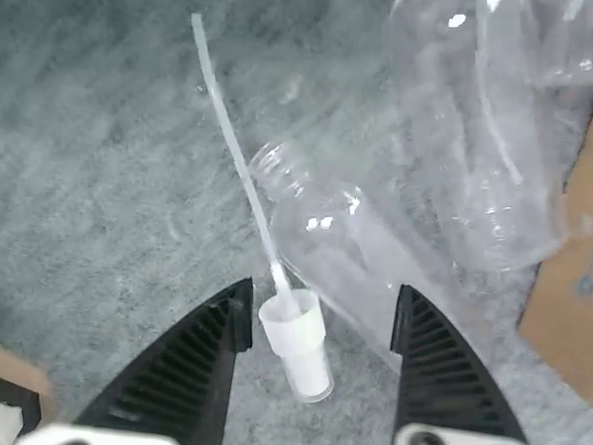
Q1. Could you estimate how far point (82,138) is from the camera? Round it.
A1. 16 cm.

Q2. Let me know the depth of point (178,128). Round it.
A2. 16 cm.

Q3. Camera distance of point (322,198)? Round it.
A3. 18 cm.

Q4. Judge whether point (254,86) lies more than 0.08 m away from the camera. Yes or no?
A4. Yes.

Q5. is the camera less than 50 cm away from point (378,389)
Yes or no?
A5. Yes.

